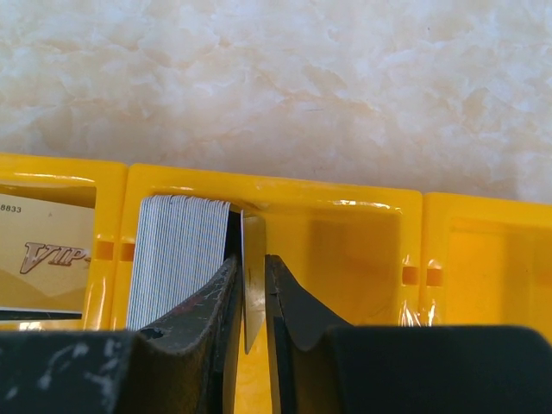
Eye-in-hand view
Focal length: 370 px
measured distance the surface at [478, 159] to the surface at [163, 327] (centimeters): 22.9
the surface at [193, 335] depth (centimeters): 7.2
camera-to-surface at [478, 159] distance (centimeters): 23.9
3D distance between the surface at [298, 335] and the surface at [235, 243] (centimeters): 7.6
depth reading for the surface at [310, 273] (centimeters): 22.1
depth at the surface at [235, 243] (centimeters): 14.3
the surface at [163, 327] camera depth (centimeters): 7.7
